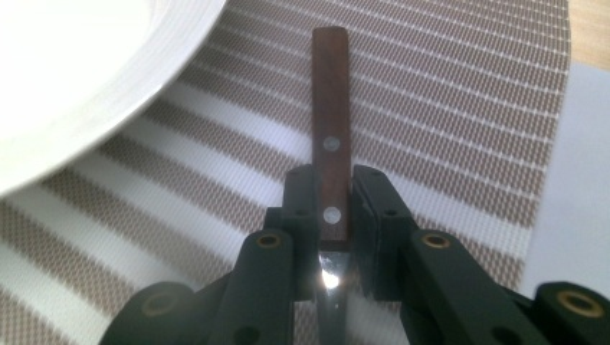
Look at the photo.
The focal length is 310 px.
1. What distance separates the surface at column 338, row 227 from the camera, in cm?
8.6 centimeters from the camera.
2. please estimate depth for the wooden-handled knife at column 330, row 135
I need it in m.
I'd estimate 0.095 meters.
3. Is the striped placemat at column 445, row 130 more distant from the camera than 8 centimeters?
yes
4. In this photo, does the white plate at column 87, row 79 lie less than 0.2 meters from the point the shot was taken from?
yes
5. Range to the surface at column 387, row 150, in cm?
11.9 centimeters.
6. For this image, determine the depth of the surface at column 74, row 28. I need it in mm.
Looks like 150 millimeters.
